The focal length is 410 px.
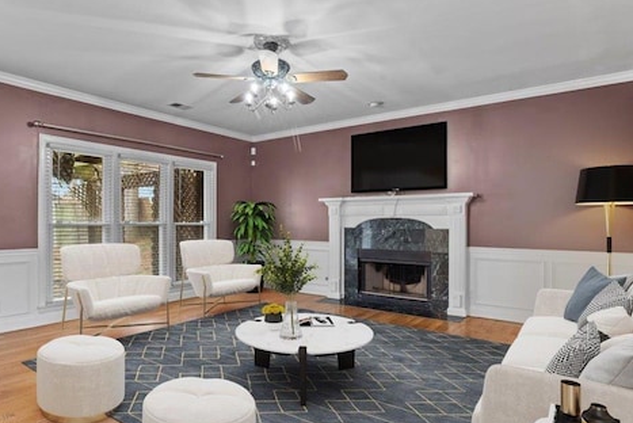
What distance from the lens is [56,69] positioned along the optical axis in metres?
4.01

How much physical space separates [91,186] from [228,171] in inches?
93.7

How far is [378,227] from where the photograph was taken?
6.01 m

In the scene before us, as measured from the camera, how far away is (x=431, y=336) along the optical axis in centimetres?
435

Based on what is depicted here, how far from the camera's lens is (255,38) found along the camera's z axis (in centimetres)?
337

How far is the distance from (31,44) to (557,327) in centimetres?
477

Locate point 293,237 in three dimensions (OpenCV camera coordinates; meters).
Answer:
(-0.41, 0.44, 6.91)

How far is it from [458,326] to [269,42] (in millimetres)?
3633

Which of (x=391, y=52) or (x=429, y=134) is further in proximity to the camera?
(x=429, y=134)

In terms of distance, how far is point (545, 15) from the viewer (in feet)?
10.8

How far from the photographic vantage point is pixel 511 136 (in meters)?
5.24

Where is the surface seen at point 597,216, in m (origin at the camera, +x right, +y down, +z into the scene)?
(2.96, 0.05, 4.75)

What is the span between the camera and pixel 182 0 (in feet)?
9.19

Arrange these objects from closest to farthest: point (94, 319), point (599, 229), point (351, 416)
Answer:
point (351, 416), point (94, 319), point (599, 229)

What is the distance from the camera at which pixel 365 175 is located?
6.20 metres

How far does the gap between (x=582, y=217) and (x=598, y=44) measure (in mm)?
1849

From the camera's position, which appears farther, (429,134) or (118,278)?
(429,134)

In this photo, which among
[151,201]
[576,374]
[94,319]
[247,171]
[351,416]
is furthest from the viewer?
[247,171]

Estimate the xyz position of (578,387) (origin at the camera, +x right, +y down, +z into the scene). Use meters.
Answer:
(0.77, 0.52, 1.31)

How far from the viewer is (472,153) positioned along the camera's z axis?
18.0 ft

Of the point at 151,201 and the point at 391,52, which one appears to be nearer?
the point at 391,52

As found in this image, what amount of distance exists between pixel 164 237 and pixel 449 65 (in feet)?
13.9

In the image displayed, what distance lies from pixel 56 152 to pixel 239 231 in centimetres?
289
